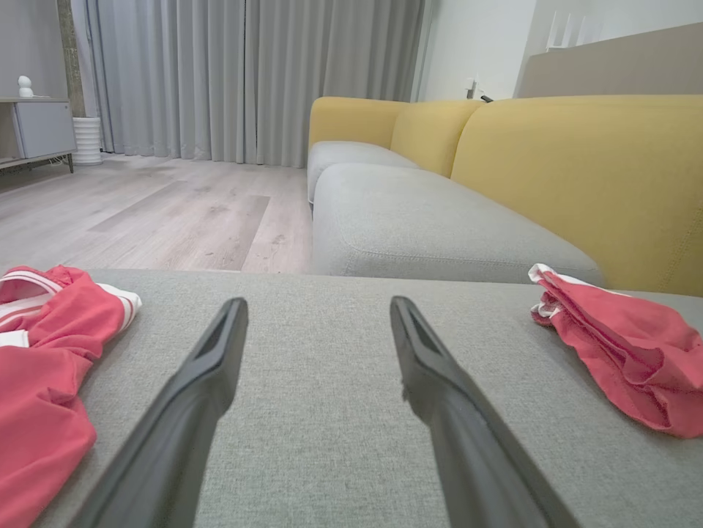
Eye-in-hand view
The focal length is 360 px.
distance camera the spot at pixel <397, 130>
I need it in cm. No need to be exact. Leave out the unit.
266
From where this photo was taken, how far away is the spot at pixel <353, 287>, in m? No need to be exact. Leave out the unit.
0.42
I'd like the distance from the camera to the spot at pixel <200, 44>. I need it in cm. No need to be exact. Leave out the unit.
320
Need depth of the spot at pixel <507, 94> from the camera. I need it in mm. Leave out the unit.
1865
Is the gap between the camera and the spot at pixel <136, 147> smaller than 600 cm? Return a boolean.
True
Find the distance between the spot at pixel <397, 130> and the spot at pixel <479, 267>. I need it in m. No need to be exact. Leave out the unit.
2.20
